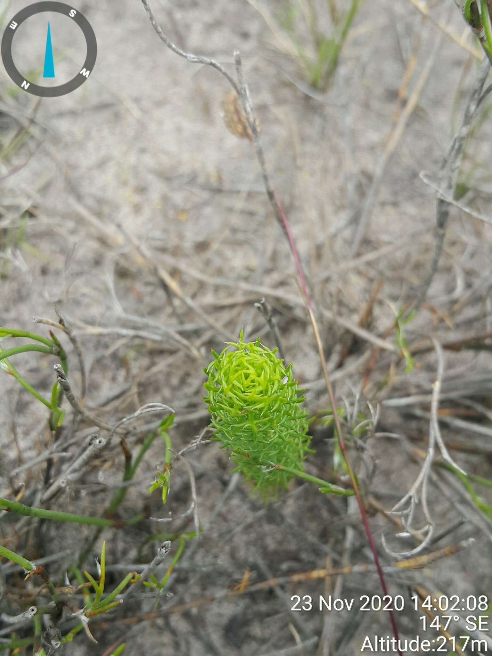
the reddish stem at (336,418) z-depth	229 mm
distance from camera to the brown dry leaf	245 mm
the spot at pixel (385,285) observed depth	326 mm
